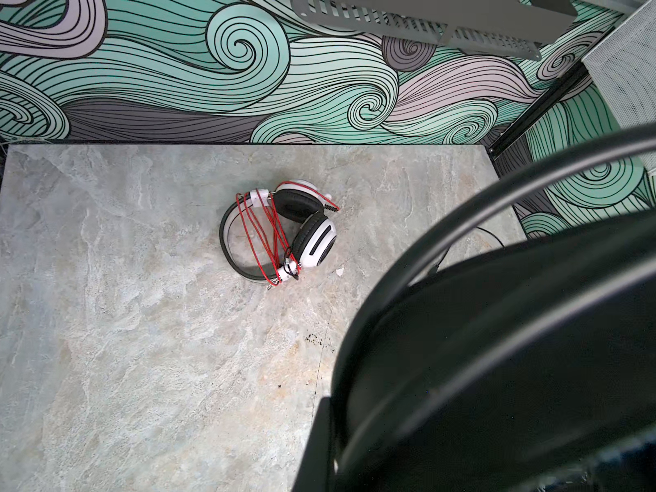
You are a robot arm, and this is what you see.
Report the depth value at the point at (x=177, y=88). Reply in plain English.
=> The range from the camera to the point at (x=177, y=88) is 52.7 cm.
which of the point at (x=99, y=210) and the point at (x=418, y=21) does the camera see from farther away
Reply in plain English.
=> As for the point at (x=99, y=210) and the point at (x=418, y=21), the farther away is the point at (x=99, y=210).
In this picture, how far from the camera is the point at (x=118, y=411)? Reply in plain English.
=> The scene depth at the point at (x=118, y=411) is 41.2 cm.
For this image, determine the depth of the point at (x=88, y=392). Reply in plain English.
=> The photo places the point at (x=88, y=392) at a depth of 41.2 cm.
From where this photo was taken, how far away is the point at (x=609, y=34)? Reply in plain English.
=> The range from the camera to the point at (x=609, y=34) is 59.0 cm.
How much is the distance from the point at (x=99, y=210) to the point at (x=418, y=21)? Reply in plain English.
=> The actual distance between the point at (x=99, y=210) and the point at (x=418, y=21) is close to 58.6 cm.
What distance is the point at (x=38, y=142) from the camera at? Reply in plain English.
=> From where the picture was taken, the point at (x=38, y=142) is about 54.9 cm away.
